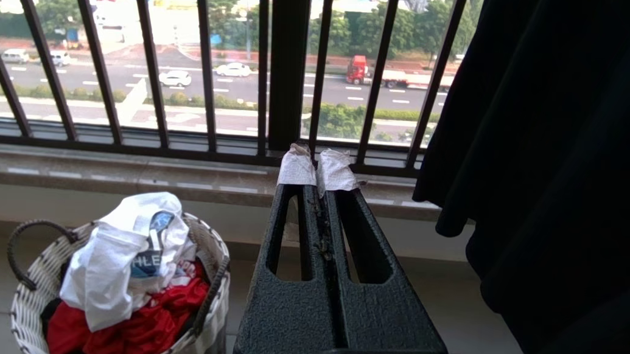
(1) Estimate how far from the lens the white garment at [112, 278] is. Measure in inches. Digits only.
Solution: 23.1
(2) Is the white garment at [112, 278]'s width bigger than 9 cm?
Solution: yep
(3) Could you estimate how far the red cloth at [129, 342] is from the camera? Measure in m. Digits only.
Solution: 0.617
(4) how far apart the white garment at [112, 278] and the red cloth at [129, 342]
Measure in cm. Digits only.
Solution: 11.3
